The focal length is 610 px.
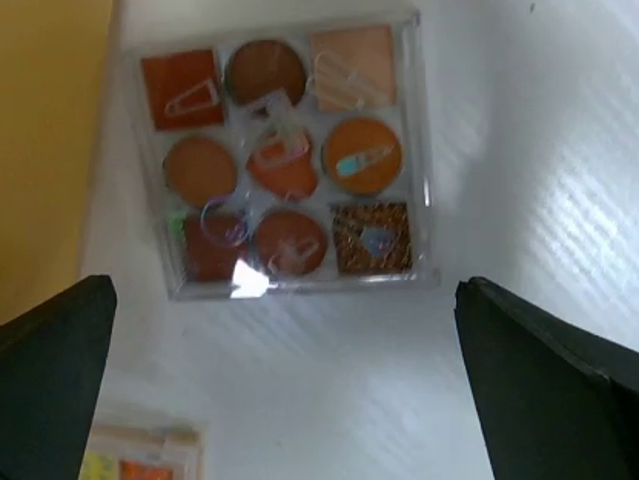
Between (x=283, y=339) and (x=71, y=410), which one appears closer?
(x=71, y=410)

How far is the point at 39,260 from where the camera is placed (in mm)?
142

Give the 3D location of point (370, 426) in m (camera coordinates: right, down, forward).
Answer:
(0.015, 0.053, 0.177)

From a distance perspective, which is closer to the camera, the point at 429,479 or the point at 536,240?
the point at 536,240

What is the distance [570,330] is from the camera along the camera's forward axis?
108 millimetres

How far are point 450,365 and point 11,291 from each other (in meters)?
0.112

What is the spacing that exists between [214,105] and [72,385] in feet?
0.232

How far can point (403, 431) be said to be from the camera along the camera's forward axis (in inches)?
6.93

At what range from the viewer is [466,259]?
0.154m

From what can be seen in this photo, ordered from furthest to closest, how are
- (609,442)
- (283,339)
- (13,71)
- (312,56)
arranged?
(283,339) > (312,56) > (13,71) > (609,442)

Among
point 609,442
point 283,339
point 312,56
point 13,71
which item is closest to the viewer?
point 609,442

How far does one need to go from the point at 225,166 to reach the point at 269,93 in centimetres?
2.2

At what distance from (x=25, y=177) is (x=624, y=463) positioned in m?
0.117

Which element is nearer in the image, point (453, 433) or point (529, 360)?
point (529, 360)

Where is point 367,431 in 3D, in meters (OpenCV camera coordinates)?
(0.014, 0.055, 0.178)

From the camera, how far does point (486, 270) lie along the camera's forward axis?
6.10 inches

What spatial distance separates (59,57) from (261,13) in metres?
0.047

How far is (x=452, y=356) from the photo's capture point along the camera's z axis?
0.165 metres

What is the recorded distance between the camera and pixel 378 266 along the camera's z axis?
6.17 inches

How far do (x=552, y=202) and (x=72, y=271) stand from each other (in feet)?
0.408

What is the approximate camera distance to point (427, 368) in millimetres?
168

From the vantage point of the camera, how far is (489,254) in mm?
154

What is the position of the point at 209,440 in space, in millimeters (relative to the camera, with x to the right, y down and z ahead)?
(-33, 61, 186)
